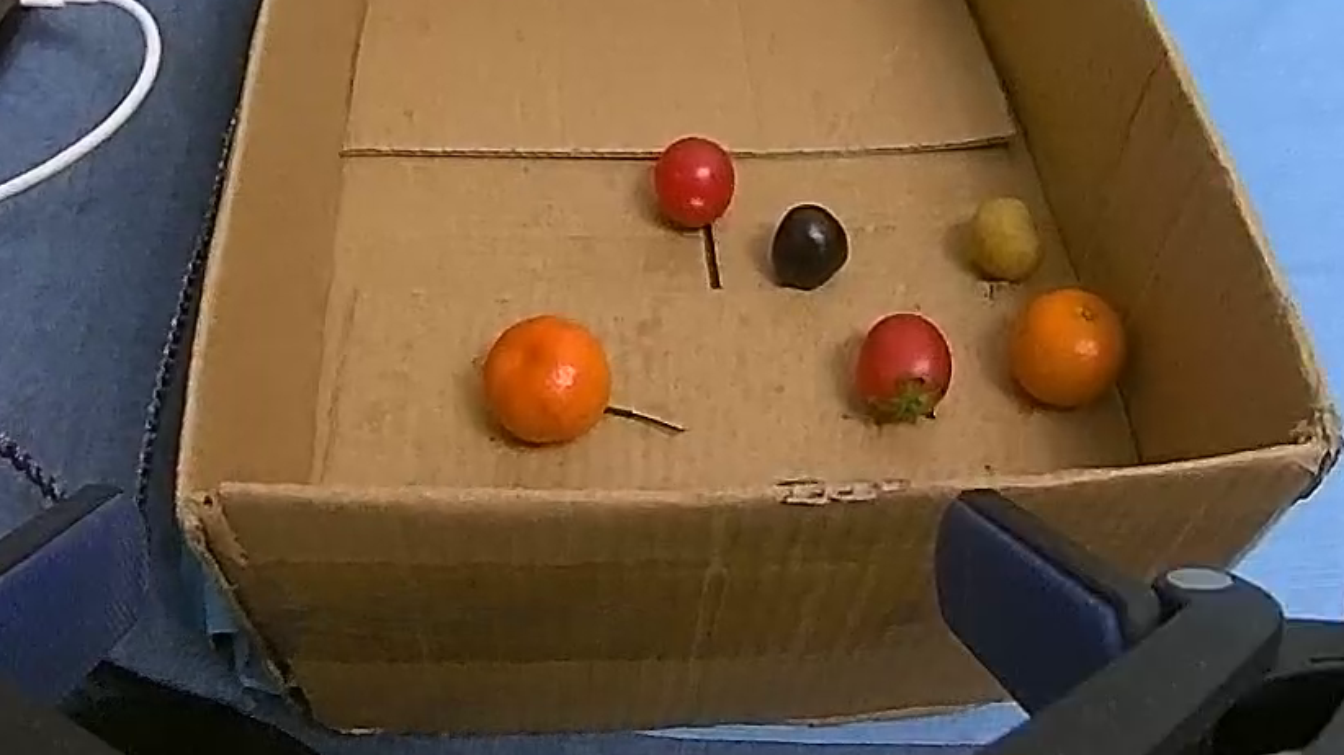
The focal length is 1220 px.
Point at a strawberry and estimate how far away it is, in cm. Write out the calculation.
Location: (903, 365)
Edge pixels: (902, 312), (902, 422)
Apparent size = 422 - 312 = 110 px
True size ~ 3.4 cm
Distance from the camera = focal length * true size / apparent size = 1220 * 3.4 / 110 = 37.7 cm
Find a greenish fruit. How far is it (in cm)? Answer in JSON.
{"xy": [1001, 239], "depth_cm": 40.3}
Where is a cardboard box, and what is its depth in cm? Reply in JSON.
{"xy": [715, 585], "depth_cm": 27.4}
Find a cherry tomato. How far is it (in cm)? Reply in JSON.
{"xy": [694, 182], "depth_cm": 42.3}
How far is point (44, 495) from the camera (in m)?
0.283
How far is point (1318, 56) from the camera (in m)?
0.530
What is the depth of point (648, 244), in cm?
43.0
